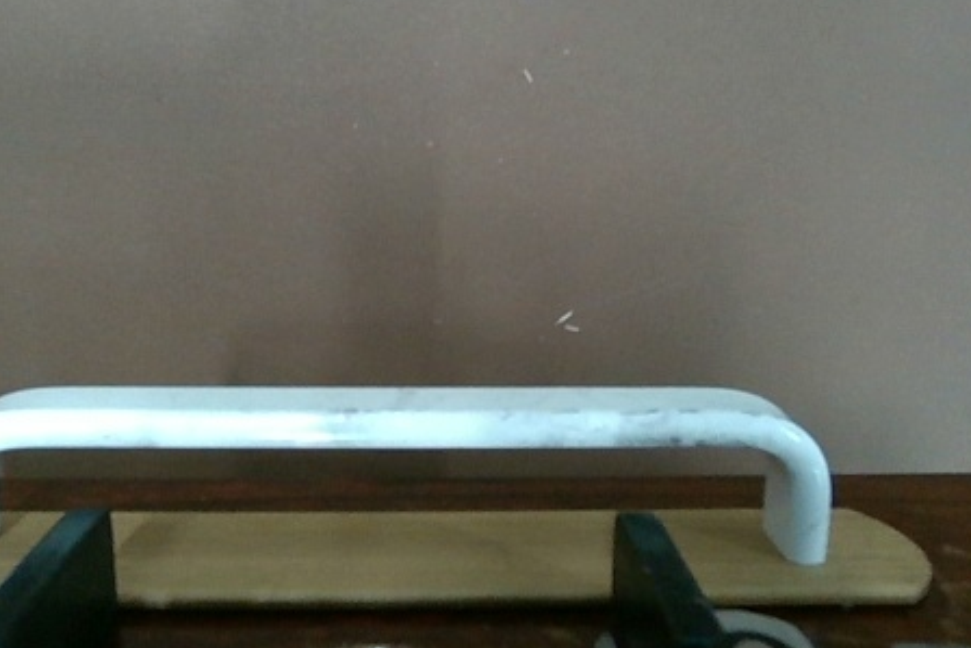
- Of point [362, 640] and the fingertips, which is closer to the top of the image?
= the fingertips
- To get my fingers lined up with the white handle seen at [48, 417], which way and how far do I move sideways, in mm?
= left by 61
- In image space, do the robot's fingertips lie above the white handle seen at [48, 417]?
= no
